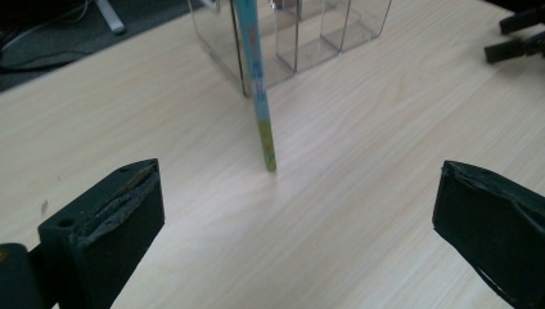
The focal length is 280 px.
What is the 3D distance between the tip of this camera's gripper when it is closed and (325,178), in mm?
186

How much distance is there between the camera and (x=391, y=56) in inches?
15.76

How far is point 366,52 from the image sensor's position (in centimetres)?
40.7

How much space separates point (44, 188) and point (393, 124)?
399mm

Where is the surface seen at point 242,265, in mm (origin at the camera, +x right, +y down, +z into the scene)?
(-27, 99, 249)

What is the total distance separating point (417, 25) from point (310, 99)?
9.48 inches

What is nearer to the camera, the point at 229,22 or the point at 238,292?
the point at 238,292

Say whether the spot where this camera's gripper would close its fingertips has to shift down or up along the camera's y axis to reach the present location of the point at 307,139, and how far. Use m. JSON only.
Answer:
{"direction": "up", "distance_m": 0.025}

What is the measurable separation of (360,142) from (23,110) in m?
0.433

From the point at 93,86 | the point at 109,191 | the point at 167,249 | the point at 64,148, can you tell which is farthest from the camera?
the point at 93,86

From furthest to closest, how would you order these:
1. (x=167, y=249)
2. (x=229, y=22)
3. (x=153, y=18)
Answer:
(x=153, y=18) > (x=229, y=22) > (x=167, y=249)

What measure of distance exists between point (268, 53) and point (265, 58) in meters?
0.012

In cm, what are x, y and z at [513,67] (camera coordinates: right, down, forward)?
(33.0, -11.9, 37.9)

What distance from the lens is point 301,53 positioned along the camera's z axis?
40.8cm

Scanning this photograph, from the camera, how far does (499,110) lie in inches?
13.35

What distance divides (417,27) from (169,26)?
40.0cm

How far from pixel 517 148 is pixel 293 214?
263 millimetres

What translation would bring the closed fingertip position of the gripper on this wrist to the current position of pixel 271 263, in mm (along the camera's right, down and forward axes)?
(-10, 90, 136)

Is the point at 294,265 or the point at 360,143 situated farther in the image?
the point at 360,143

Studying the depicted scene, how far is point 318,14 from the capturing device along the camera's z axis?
0.462m

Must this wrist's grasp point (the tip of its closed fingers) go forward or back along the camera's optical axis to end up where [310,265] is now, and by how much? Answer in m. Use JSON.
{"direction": "forward", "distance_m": 0.133}

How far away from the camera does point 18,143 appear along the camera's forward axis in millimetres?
335

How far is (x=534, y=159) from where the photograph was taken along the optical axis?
30.1cm

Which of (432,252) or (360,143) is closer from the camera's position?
(432,252)

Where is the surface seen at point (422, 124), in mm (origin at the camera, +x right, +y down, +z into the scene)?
(178, -36, 330)

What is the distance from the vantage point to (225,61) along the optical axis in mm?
382

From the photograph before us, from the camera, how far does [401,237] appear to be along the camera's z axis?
0.257 meters
